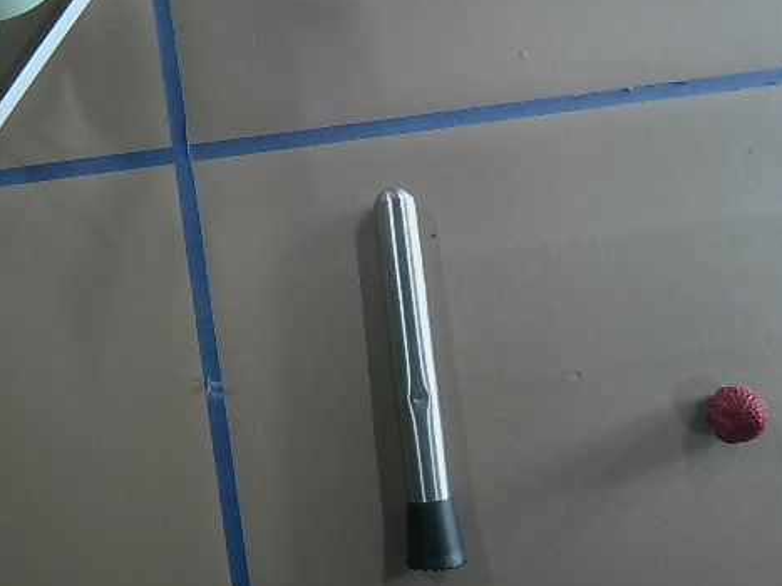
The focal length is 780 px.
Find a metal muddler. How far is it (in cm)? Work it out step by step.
Location: (434, 539)
Opposite edges: (402, 189), (437, 569)
Size in pixels = √((437 - 402)² + (569 - 189)²) = 382 px
Real size ≈ 20.6 cm
Depth = focal length × real size / size in pixels = 780 × 20.6 / 382 = 42.1 cm
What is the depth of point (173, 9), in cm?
45.3
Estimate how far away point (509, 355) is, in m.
0.447
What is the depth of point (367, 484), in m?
0.436
